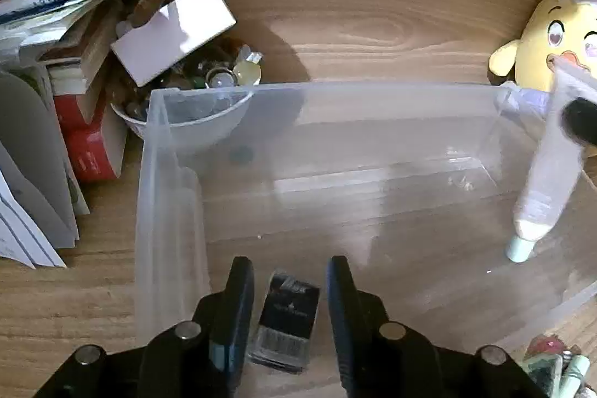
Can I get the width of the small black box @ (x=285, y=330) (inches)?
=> 1.0 inches.
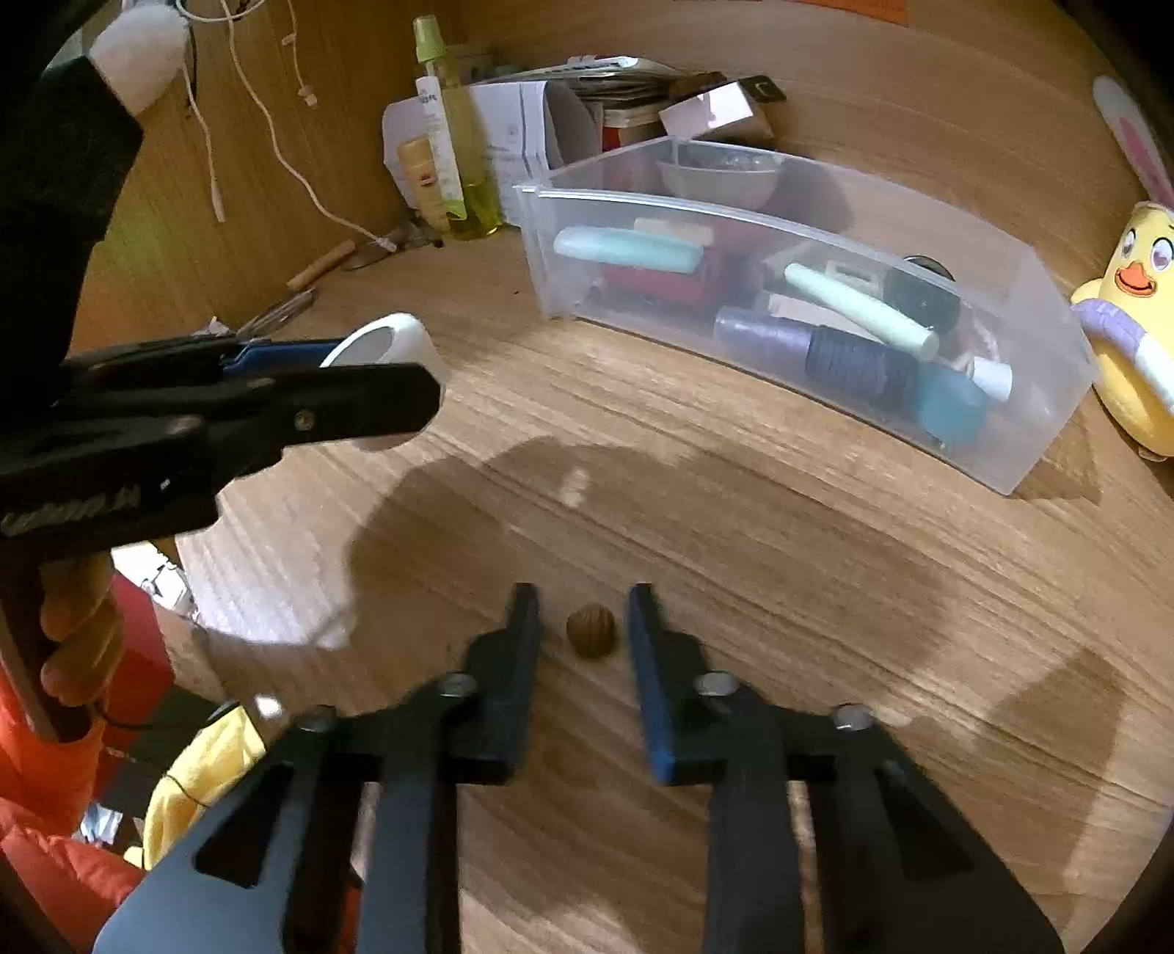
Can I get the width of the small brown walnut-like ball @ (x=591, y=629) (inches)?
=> 0.6 inches.
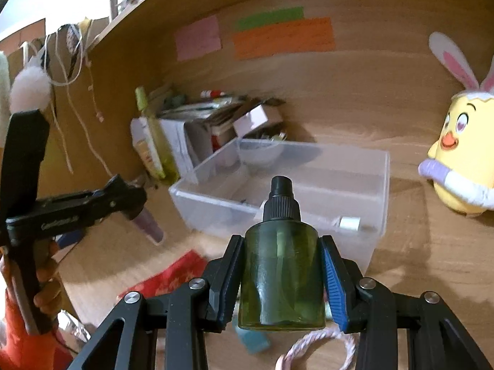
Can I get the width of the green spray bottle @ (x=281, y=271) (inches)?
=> 1.4 inches.
